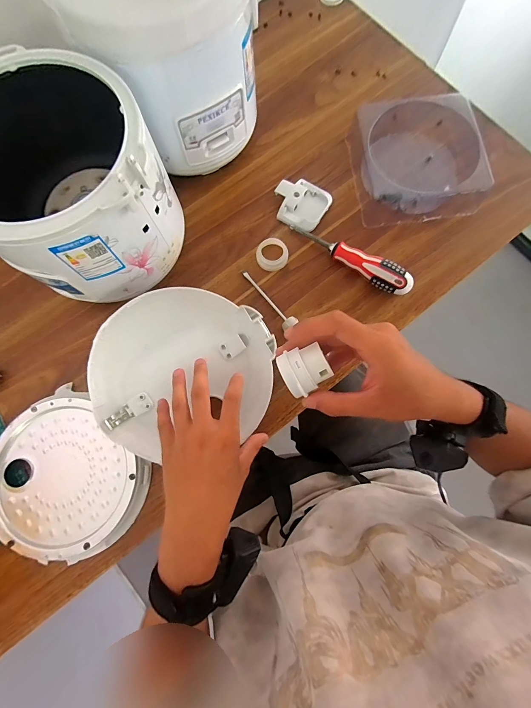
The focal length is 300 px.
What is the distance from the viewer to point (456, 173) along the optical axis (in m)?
0.469

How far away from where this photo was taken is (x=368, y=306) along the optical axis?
1.391 feet

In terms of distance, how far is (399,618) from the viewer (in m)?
0.225

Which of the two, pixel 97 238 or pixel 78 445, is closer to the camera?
pixel 97 238

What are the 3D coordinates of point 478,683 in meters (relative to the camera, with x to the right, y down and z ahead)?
(0.116, 0.179, 0.165)

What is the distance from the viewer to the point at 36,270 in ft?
1.042

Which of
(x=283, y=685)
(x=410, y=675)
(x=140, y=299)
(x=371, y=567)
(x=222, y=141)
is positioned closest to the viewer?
(x=410, y=675)

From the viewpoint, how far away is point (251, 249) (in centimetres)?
44.5

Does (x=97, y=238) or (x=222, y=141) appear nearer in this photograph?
(x=97, y=238)

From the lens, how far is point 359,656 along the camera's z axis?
8.17 inches

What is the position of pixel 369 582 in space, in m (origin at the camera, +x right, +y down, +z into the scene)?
(0.092, 0.202, 0.268)

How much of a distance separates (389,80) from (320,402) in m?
0.590

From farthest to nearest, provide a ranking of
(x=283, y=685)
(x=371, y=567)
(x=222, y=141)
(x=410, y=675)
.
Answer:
(x=222, y=141) → (x=371, y=567) → (x=283, y=685) → (x=410, y=675)

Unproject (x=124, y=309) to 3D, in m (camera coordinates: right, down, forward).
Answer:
(-0.159, -0.051, 0.341)

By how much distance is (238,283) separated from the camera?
0.435m

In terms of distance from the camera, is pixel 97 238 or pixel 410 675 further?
pixel 97 238

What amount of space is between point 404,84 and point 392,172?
171 millimetres

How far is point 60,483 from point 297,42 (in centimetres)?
78.5

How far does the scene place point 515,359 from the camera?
1254mm

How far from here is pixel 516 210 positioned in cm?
47.0

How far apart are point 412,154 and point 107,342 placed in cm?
52.8

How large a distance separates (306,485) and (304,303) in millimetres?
286

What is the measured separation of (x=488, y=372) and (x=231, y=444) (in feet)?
4.748
